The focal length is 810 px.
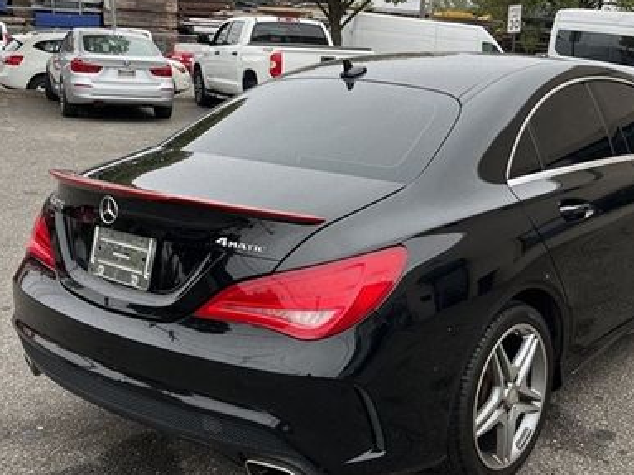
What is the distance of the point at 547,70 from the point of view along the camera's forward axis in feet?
11.0

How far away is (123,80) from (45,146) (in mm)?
2750

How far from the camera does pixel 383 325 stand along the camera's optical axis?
7.54ft

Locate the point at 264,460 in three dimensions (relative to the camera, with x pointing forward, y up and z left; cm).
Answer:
(234, -64, 15)

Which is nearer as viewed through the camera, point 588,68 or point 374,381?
point 374,381

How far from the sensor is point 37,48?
57.8 feet

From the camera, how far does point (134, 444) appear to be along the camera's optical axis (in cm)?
322

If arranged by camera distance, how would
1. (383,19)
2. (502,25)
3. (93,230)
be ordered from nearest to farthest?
1. (93,230)
2. (383,19)
3. (502,25)

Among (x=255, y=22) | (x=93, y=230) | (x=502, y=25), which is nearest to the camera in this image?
(x=93, y=230)

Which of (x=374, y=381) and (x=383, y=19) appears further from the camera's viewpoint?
(x=383, y=19)

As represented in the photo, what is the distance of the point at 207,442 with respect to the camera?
2412 millimetres

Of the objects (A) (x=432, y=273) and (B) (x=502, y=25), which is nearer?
(A) (x=432, y=273)

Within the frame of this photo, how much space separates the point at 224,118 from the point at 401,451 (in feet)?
5.71

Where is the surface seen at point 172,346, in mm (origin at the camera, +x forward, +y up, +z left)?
(2428, -322, 421)

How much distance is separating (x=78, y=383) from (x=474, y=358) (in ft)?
4.25

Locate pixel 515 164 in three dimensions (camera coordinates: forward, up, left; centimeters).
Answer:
(294, 27, -73)

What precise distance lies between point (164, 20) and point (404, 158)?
28135mm

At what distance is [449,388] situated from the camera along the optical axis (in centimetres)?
251

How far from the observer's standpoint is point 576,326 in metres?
3.15

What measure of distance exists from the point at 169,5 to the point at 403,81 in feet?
90.7

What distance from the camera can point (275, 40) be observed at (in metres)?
15.8

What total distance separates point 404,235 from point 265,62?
13496 mm

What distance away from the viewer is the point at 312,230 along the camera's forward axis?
2370 mm
